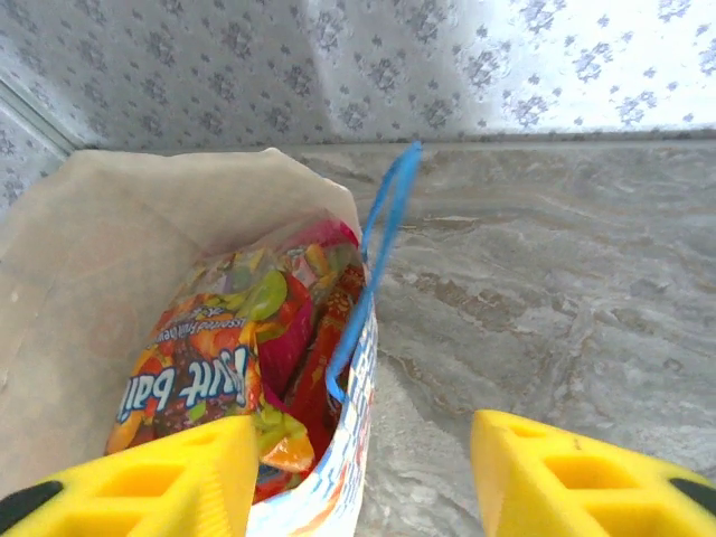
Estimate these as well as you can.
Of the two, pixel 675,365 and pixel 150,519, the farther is pixel 675,365.
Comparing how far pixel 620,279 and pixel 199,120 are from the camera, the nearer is pixel 620,279.
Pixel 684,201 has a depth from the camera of 0.471 m.
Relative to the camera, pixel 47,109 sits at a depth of 0.724 m.
